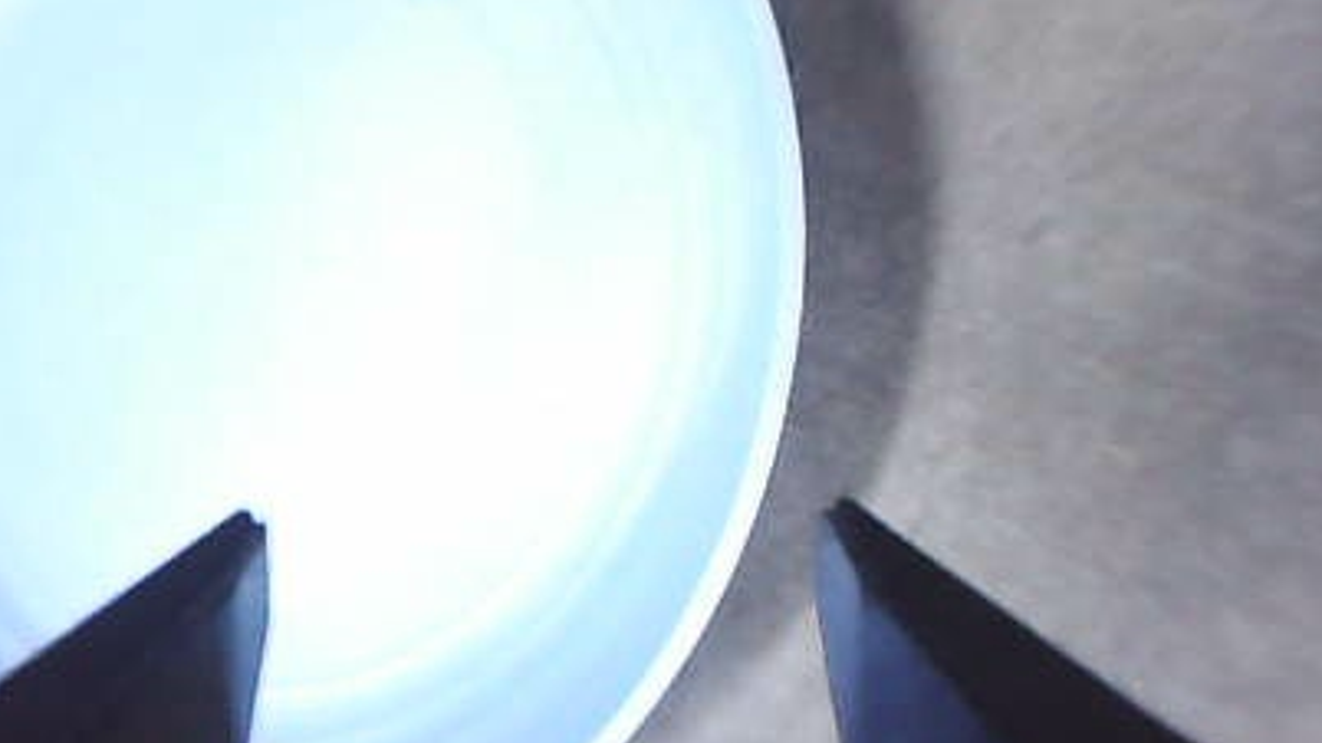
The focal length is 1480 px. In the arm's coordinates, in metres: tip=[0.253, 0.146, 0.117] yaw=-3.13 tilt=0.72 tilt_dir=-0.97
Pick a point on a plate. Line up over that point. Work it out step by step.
Plate: pixel (254, 271)
Going straight down, the gripper lands at: (838, 543)
Error right in the picture ≈ -0.097 m
Error up in the picture ≈ 0.043 m
Picture right, in the arm's axes = (cos(yaw), sin(yaw)) = (cos(-3.13), sin(-3.13)) = (-1.000, -0.012)
Picture up, in the arm's axes = (-sin(yaw), cos(yaw)) = (0.012, -1.000)
Move = error right · picture right + error up · picture up = -0.097 · (-1.000, -0.012) + 0.043 · (0.012, -1.000) = (0.098, -0.042) m
New position = tip + move = (0.253, 0.146) + (0.098, -0.042) = (0.351, 0.104) m
Length of the move = √(0.098² + (-0.042)²) = 0.107 m
Lined up before moving (within 0.02 m)? 0.107 ≥ 0.02, so no
